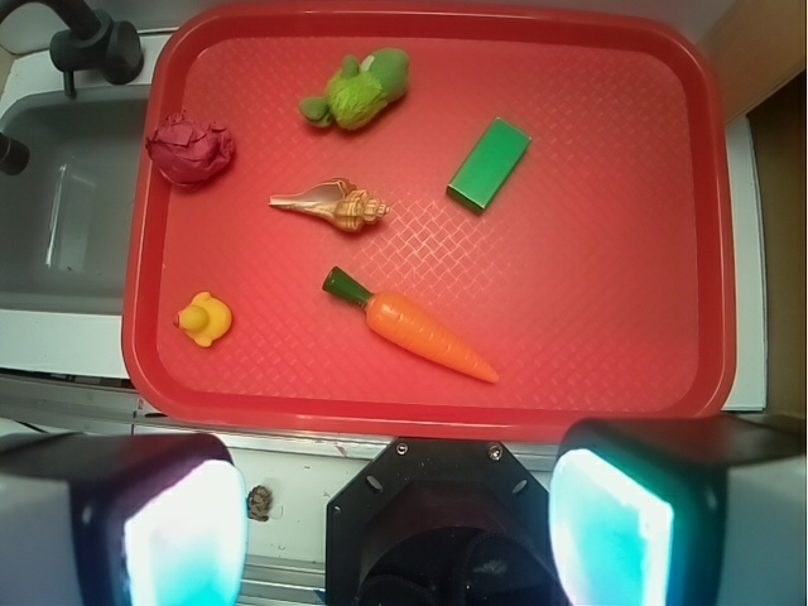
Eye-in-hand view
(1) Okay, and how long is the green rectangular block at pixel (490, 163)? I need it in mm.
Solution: 65 mm
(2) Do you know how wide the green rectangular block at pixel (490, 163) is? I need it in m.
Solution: 0.031 m
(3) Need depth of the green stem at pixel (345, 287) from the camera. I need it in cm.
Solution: 26.4 cm
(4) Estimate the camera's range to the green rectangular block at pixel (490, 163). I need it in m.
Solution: 0.278 m
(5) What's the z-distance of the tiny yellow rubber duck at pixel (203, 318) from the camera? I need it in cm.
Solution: 27.2 cm
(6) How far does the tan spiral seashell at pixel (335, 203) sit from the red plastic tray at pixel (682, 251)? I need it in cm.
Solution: 24.2 cm
